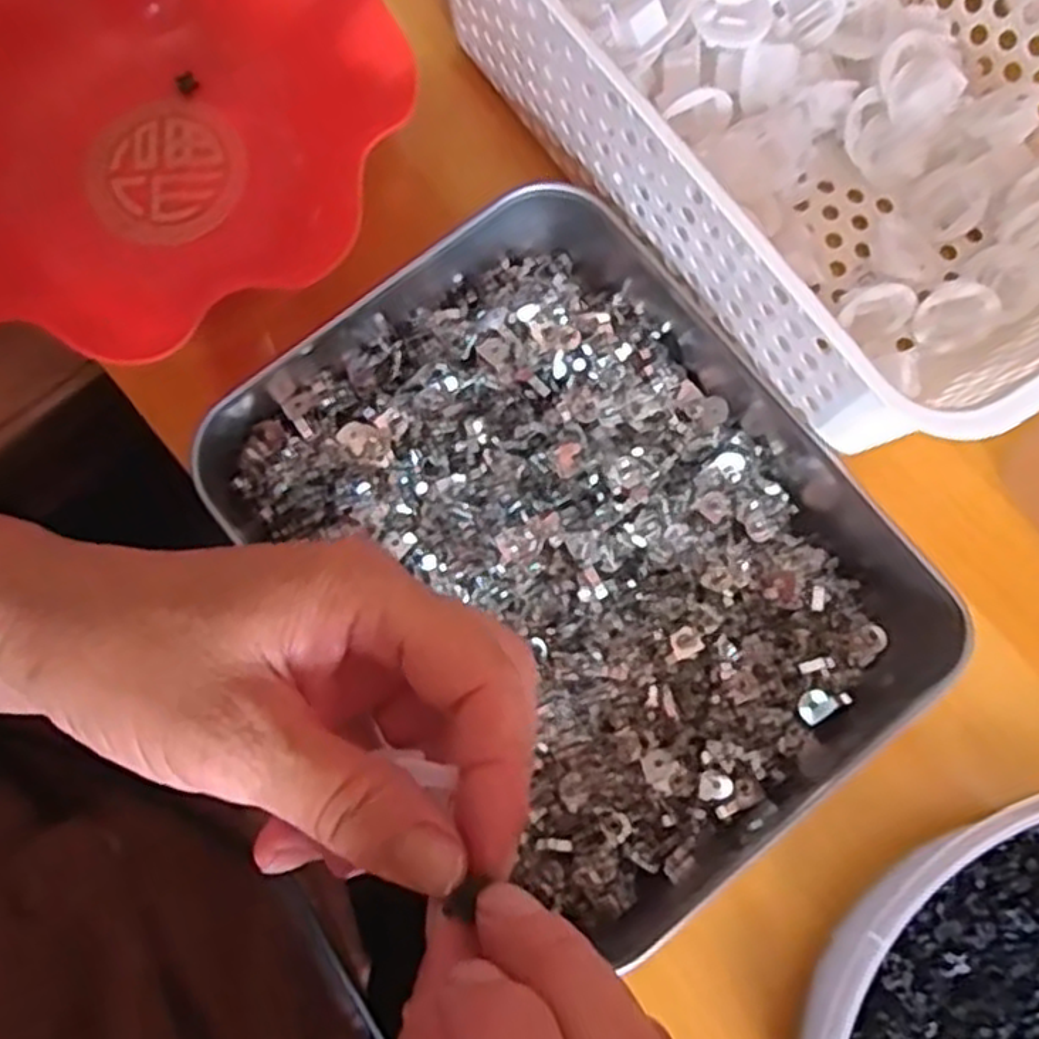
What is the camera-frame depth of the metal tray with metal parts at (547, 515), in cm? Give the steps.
Edges: (346, 310), (796, 820)
Physical size across the line of sight ≈ 26.9 cm
Size in the image = sqrt((796 - 346)^2 + (820 - 310)^2) = 680 px
Focal length ≈ 900 px
Distance from the camera = focal length * physical size / size in the image = 900 * 26.9 / 680 = 35.6 cm
